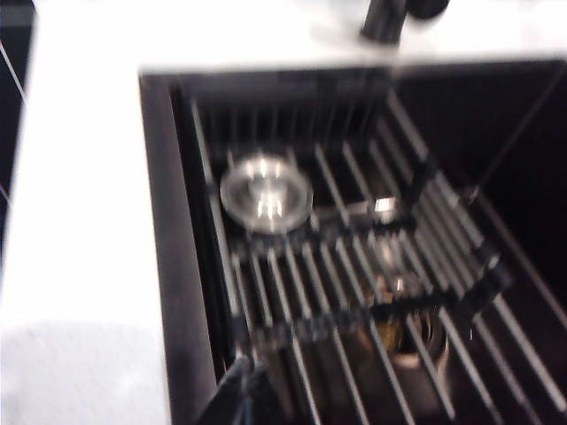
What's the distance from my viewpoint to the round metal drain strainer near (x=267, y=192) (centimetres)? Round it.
37cm.
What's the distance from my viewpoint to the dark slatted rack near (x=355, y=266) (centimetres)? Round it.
36cm.
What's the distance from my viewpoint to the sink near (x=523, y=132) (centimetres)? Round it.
53cm.
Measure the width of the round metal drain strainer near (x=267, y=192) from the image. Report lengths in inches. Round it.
The round metal drain strainer near (x=267, y=192): about 3in.
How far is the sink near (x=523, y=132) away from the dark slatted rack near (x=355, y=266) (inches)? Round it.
~13in
